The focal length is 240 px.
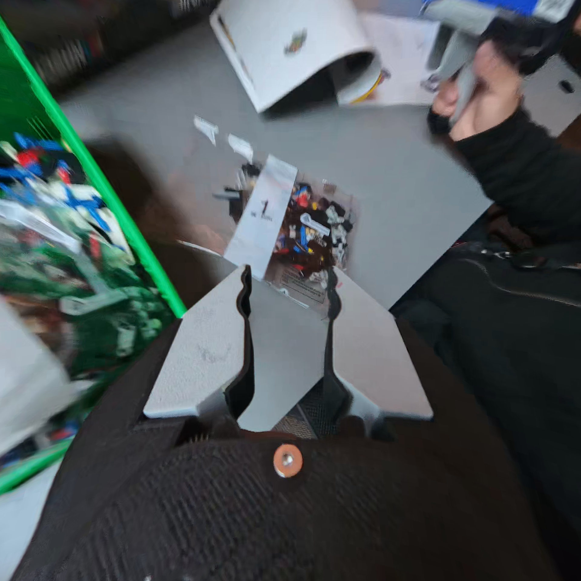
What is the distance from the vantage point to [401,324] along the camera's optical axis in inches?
3.56

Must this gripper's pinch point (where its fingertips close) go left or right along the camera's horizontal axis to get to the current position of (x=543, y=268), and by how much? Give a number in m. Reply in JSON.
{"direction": "right", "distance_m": 0.323}

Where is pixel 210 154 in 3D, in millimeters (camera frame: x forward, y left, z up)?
(296, 98, 165)

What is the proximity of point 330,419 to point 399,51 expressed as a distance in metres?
0.599

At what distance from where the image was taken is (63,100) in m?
0.269

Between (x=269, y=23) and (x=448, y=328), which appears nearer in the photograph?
(x=448, y=328)

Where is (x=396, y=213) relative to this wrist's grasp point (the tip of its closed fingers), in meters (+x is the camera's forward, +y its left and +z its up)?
(0.189, -0.149, 0.093)

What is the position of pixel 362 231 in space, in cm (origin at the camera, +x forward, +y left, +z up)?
(32.1, -9.5, 7.7)

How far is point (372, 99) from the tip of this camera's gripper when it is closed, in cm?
38.2

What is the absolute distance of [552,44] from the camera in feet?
0.911

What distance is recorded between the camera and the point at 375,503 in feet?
0.145

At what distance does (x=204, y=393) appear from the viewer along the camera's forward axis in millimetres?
67

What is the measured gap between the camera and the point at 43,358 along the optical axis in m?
0.132

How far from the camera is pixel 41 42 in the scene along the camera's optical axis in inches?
9.03

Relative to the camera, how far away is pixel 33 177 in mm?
235

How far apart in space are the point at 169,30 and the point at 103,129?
171 mm

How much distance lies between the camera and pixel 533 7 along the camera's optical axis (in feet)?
1.539

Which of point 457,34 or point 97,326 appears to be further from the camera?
point 457,34

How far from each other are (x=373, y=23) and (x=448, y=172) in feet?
0.985

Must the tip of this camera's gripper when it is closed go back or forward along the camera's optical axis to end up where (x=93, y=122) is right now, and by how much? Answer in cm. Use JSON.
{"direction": "forward", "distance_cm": 12.0}

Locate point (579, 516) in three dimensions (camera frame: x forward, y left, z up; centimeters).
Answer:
(18.5, -22.0, -17.1)

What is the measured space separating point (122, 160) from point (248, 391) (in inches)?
12.31

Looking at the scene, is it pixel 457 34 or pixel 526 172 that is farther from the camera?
pixel 526 172

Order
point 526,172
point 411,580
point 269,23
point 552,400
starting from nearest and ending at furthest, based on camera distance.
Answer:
1. point 411,580
2. point 552,400
3. point 269,23
4. point 526,172

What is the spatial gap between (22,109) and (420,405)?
1.231 ft

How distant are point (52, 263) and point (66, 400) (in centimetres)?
10.2

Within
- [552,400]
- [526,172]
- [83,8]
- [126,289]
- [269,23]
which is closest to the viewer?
[126,289]
